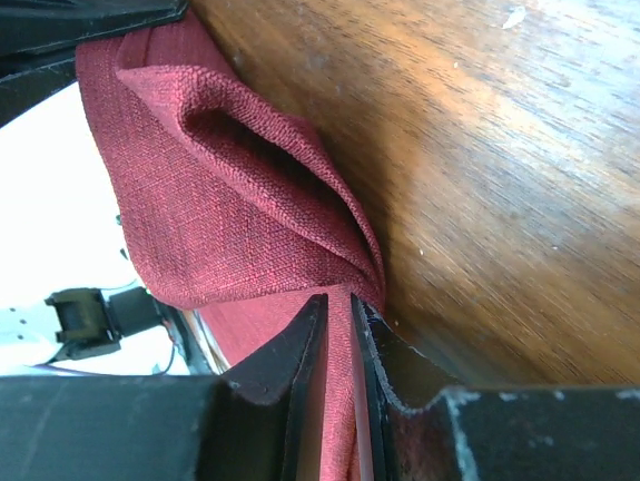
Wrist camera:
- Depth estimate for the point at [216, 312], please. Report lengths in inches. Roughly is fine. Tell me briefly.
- The camera depth at the point at [216, 312] is 12 inches.
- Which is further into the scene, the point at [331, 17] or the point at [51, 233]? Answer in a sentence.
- Of the pair the point at [331, 17] and the point at [51, 233], the one farther out is the point at [51, 233].
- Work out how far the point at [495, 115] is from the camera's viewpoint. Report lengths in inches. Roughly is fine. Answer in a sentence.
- The distance between the lens and the point at [495, 115] is 3 inches.
